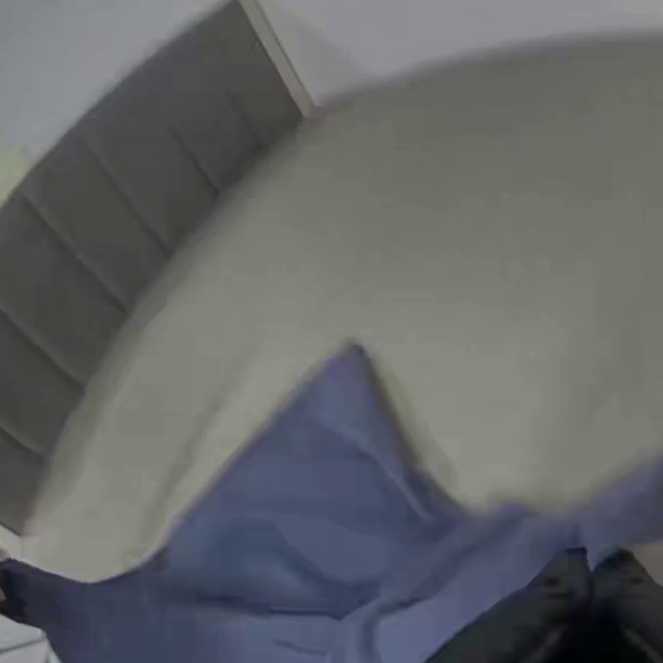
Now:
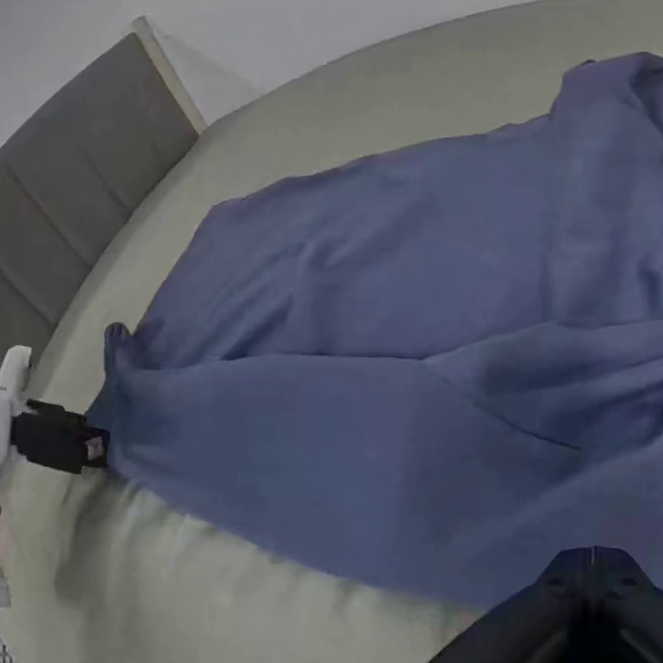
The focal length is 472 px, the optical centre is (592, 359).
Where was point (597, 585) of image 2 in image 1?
on the gripper
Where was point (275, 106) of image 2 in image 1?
[385, 107]
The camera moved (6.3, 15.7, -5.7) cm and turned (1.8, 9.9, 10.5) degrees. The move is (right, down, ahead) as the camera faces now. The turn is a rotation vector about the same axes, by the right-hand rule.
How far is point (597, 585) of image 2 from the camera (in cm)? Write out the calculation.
In image 1: it moves with the camera, so can't triangulate
Depth by eye ≈ 8.8 cm
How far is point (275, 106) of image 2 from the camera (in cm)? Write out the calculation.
In image 1: (385, 107)
Lens distortion: too large to triangulate
Depth by eye ≈ 71.2 cm
